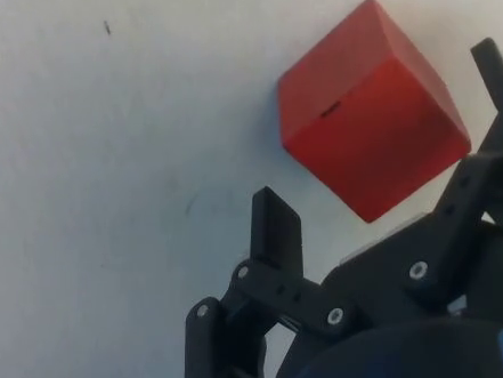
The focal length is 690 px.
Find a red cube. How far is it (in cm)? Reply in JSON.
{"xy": [373, 109], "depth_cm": 22.9}
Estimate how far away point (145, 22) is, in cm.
26.1
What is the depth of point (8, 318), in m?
0.350
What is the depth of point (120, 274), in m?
0.336
